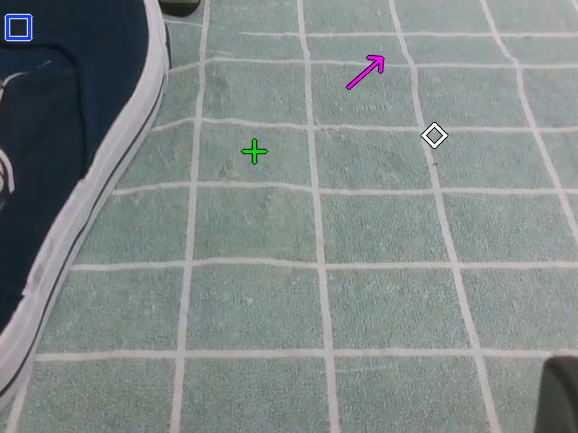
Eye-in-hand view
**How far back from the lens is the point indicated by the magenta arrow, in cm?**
Approximately 42.2 cm.

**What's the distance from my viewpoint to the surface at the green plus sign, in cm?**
Approximately 36.3 cm.

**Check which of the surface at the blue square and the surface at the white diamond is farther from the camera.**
The surface at the white diamond.

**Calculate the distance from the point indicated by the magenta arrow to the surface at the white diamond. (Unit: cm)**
Approximately 6.5 cm.

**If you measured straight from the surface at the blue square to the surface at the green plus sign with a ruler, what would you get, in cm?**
Approximately 11.2 cm.

